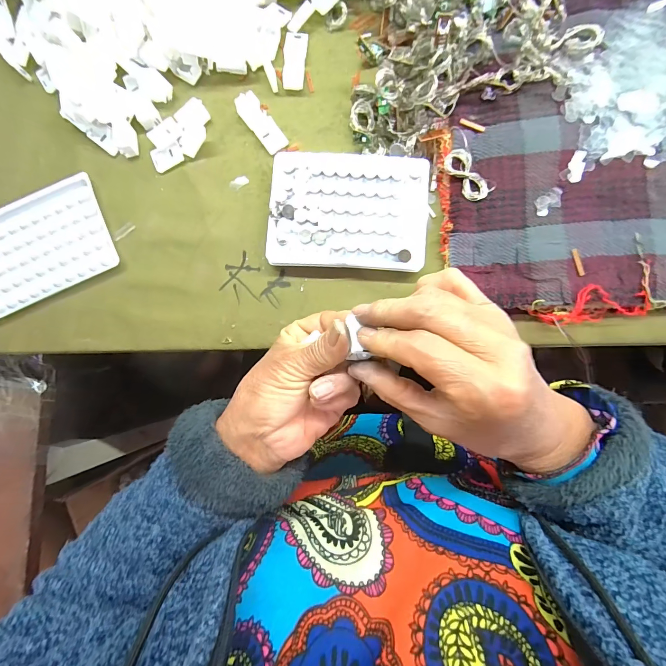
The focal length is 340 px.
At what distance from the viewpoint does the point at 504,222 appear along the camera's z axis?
0.895ft

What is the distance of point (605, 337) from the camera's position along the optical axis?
0.901 ft

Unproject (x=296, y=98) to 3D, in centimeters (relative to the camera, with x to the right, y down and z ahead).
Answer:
(-3.3, -21.5, 30.9)

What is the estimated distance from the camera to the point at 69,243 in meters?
0.302

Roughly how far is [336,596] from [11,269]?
1.224ft

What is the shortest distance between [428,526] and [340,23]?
0.424 meters

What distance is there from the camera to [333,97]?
307mm

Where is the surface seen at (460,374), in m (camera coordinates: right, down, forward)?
(0.058, 0.019, 0.153)

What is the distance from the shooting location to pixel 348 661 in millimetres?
169

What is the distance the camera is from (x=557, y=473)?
0.194 meters

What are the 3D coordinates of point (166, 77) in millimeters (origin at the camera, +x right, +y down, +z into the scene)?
(-152, -233, 307)

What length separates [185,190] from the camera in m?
0.305

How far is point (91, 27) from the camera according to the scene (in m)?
0.292

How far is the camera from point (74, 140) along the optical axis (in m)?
0.310

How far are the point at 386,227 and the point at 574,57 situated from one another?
215 mm

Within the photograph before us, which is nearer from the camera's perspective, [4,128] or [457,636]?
[457,636]

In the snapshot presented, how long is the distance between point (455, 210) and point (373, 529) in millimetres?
248

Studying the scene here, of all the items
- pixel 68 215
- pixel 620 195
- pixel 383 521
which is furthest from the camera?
pixel 68 215

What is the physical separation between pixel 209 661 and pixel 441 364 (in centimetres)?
16.1

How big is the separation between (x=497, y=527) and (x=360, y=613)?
0.098m

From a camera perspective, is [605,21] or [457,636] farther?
[605,21]

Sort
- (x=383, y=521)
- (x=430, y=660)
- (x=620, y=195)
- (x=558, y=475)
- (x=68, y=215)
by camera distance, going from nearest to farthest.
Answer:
(x=430, y=660), (x=558, y=475), (x=383, y=521), (x=620, y=195), (x=68, y=215)

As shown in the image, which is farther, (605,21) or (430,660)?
(605,21)
